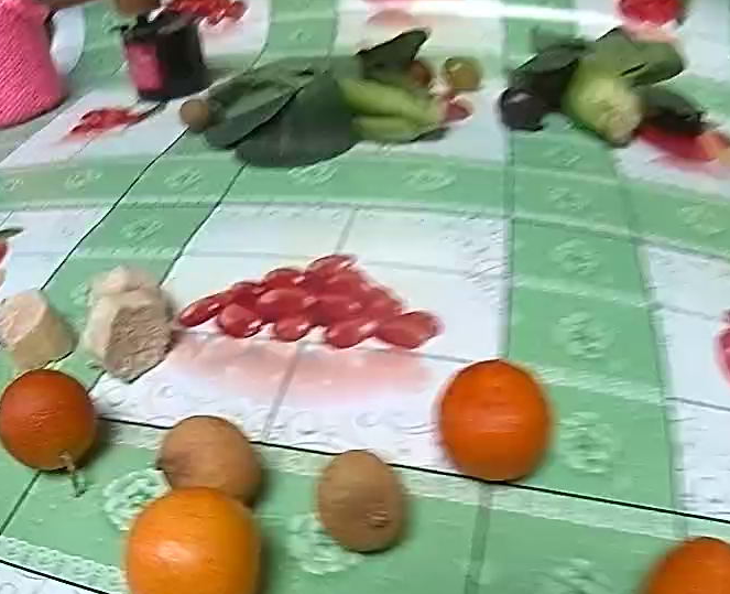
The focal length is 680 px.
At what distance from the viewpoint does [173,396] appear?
21.8 cm

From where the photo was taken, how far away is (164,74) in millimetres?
459

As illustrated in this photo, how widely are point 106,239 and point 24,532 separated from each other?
16.9 cm

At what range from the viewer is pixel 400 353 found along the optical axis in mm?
229

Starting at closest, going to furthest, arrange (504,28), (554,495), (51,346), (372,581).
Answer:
1. (372,581)
2. (554,495)
3. (51,346)
4. (504,28)

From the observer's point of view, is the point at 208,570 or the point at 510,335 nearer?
the point at 208,570

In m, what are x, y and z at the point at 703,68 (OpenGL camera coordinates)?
(0.279, 0.194, -0.482)

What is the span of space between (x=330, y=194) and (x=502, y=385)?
17.0 cm

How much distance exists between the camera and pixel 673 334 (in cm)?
23.6

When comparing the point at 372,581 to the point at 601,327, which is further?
the point at 601,327

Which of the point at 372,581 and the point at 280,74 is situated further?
the point at 280,74

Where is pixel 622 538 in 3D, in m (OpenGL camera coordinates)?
(0.073, -0.060, -0.169)

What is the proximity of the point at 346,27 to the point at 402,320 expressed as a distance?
386 millimetres

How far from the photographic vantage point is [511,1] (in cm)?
51.7

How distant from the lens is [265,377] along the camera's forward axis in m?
0.222

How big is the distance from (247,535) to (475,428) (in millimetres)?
66

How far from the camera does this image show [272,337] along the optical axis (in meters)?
0.239

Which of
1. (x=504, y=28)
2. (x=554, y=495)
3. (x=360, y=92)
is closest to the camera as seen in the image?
(x=554, y=495)

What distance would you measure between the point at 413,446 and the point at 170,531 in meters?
0.082

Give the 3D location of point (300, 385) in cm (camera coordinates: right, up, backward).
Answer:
(-2.1, -2.9, -21.9)

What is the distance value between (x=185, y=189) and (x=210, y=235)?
56 millimetres

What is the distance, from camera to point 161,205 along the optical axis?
1.088ft

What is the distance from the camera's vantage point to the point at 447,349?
23.0cm
